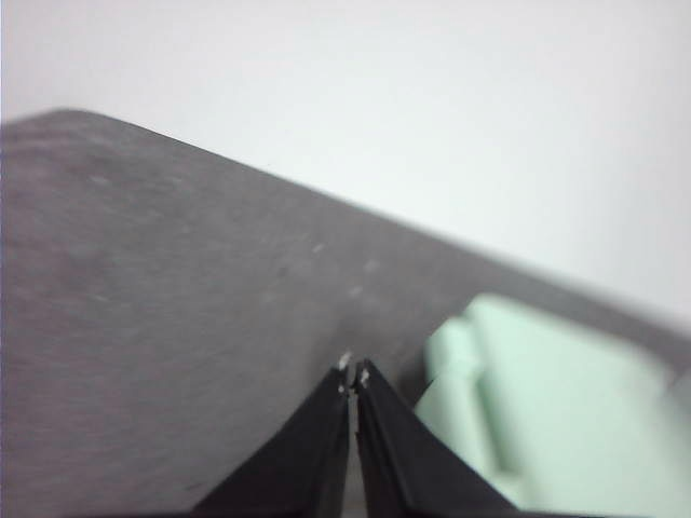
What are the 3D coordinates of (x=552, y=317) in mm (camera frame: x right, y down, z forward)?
(247, 72, 611)

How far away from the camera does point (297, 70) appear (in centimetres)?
65.2

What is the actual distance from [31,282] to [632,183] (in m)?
0.74

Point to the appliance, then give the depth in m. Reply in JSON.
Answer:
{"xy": [540, 414], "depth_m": 0.254}

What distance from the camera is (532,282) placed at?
2.312 ft

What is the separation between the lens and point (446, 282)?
0.59 m

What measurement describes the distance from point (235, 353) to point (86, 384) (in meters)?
0.10

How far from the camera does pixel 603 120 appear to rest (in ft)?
2.22

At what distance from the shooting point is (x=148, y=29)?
2.070ft

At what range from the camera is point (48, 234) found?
39.1cm

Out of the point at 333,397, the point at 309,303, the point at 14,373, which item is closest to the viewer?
the point at 333,397

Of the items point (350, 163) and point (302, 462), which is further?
point (350, 163)

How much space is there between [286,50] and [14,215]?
0.39m

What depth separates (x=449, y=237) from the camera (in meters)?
0.75

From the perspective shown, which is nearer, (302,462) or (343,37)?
(302,462)

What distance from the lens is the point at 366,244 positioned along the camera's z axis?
2.002ft

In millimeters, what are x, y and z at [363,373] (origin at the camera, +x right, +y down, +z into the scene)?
(2, 26, 109)

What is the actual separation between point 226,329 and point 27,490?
0.538 feet
